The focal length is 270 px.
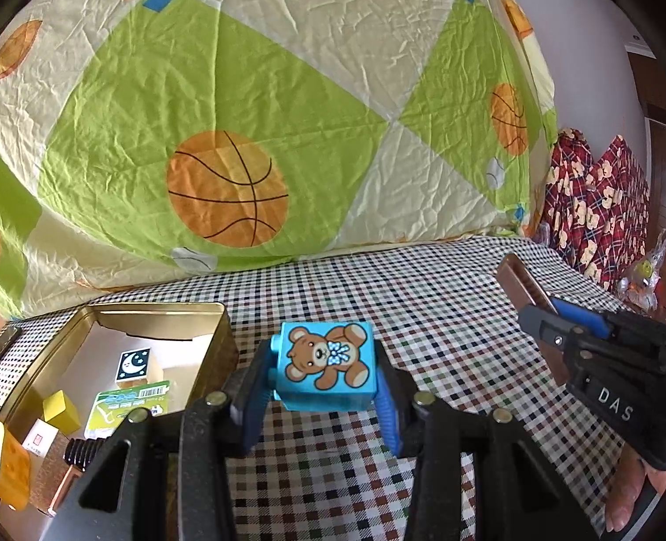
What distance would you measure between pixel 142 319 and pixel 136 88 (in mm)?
278

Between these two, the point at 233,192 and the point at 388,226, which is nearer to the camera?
the point at 233,192

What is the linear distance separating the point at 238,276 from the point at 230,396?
12.57 inches

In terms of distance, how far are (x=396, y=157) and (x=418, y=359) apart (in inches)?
11.15

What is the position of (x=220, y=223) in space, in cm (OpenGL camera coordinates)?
(-14.2, 6.0, -31.7)

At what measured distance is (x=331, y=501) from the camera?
113mm

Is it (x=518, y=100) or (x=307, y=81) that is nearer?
(x=307, y=81)

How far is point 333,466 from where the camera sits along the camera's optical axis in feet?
0.45

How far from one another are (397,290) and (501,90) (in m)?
0.47

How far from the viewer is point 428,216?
42.4 cm

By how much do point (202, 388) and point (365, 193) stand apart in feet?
1.05

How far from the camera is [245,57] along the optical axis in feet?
0.79

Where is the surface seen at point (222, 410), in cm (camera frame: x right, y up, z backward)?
(-3.3, -4.2, -6.8)

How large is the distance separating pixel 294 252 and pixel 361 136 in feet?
0.62

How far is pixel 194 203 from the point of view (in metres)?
0.29

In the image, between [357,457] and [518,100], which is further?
[518,100]

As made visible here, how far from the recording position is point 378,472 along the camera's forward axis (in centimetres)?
13.0

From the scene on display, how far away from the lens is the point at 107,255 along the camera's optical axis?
11.41 inches

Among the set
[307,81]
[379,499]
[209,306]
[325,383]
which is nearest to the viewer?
[325,383]

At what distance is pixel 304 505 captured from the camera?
0.11 meters

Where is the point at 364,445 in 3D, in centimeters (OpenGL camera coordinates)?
(2.2, -11.6, -15.0)

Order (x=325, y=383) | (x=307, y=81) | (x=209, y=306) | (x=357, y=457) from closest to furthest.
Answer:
(x=325, y=383) → (x=357, y=457) → (x=209, y=306) → (x=307, y=81)

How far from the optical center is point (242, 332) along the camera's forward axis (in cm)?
26.2
